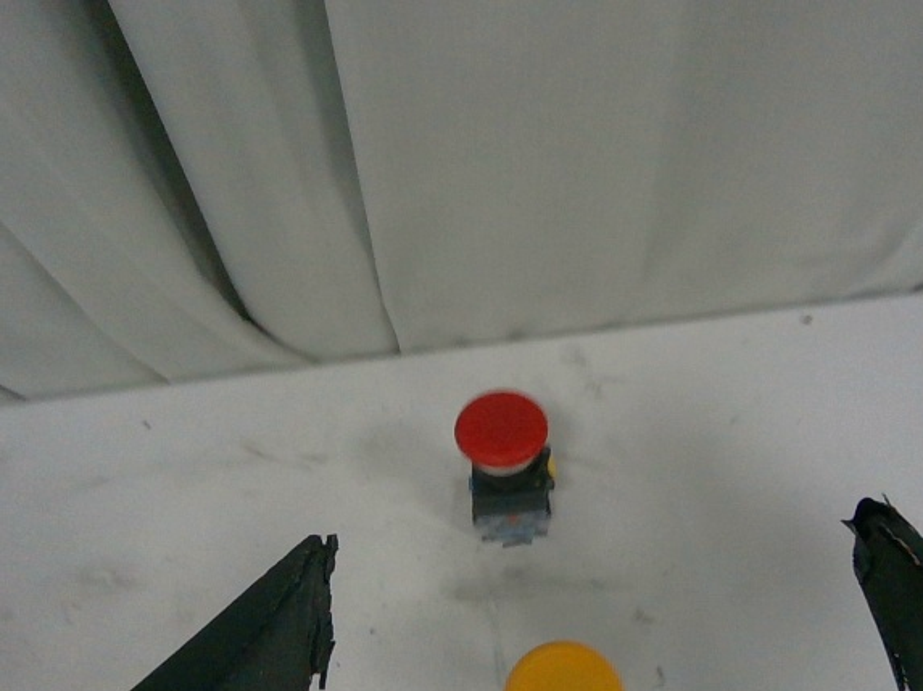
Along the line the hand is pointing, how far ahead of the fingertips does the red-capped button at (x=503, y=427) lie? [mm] 144 mm more.
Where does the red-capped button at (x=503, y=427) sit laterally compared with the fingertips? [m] Close to 0.014 m to the left.
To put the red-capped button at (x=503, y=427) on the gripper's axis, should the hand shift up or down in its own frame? It's down in the gripper's frame.
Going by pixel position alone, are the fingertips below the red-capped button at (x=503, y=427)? Yes.
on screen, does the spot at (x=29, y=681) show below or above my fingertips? In the photo, the spot at (x=29, y=681) is below the fingertips.
